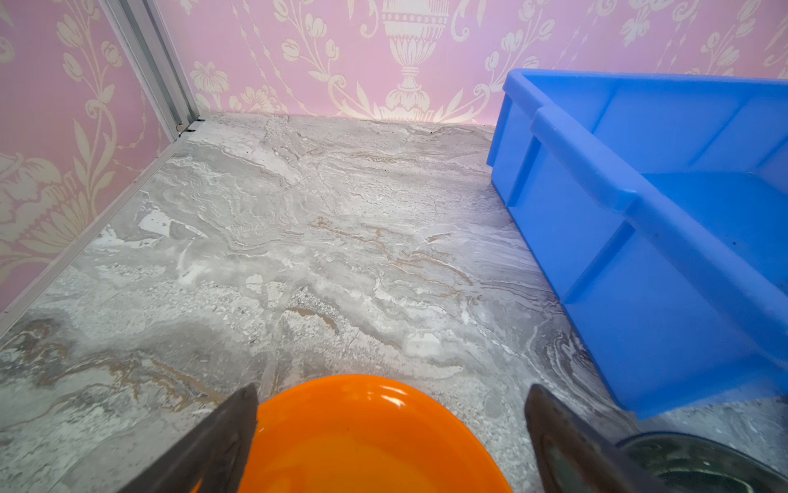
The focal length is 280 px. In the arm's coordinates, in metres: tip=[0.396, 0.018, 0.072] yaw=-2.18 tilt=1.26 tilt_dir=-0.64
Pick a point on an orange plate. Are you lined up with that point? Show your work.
Orange plate: at (362, 440)
Where the gripper would land if lowered vertically: (383, 437)
Gap right in the picture ≈ -0.010 m
Gap up in the picture ≈ -0.001 m
Picture right, in the arm's axes = (cos(yaw), sin(yaw)) = (cos(-2.18), sin(-2.18)) = (-0.572, -0.820)
Picture up, in the arm's axes = (-sin(yaw), cos(yaw)) = (0.820, -0.572)
Move = gap right × picture right + gap up × picture up = -0.010 × (-0.572, -0.820) + (-0.001) × (0.820, -0.572) = (0.005, 0.009) m
New position = tip + move = (0.396, 0.018) + (0.005, 0.009) = (0.401, 0.027) m
Length of the move = √(0.005² + 0.009²) = 0.010 m
Lined up (within 0.02 m)? 0.010 < 0.02, so yes
